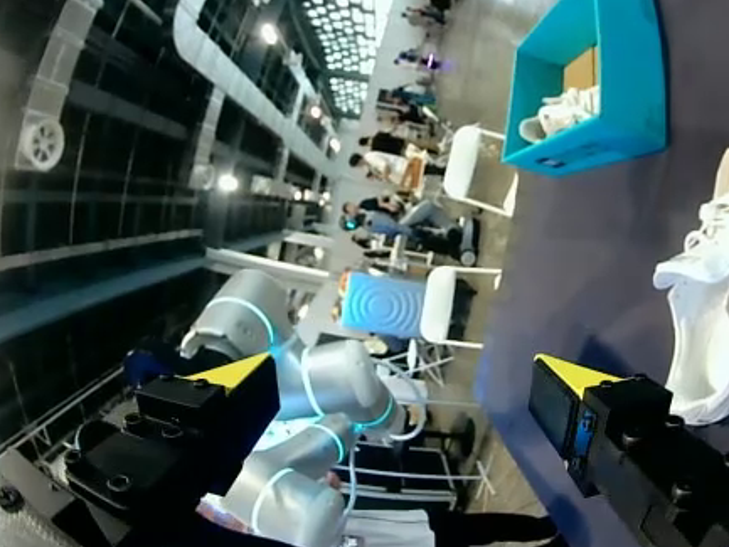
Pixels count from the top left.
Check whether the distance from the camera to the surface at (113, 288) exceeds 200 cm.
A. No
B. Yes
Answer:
B
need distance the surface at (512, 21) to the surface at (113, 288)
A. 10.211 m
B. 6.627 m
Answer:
B
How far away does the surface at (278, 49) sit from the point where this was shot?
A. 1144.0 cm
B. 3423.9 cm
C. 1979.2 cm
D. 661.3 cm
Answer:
D
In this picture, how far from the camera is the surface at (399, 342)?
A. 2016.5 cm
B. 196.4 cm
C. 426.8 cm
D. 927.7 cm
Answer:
C
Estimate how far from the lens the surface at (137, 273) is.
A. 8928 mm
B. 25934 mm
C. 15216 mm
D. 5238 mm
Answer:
D
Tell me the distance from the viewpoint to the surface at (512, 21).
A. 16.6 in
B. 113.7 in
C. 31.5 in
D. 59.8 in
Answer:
B
